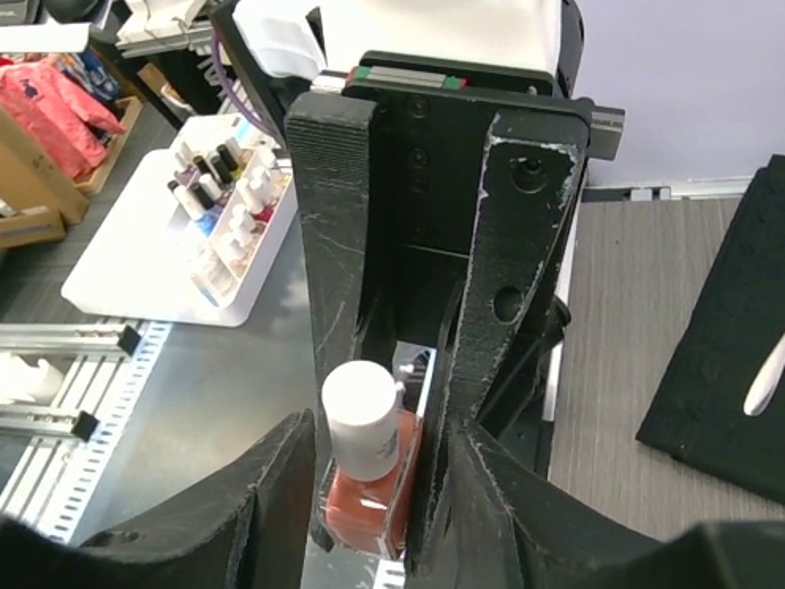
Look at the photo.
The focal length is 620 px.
At a 3 centimetres opening, is the white cap @ (358, 393) too wide for the gripper fingers? Reply YES or NO. -> NO.
From the small polish bottle @ (375, 436) to the white cap @ (358, 393): what is the 3D move in camera-relative left/right, up/down and forward/back? (in cm) A rough figure will do. Count right and down and forward as positive. -> [0, -1, 0]
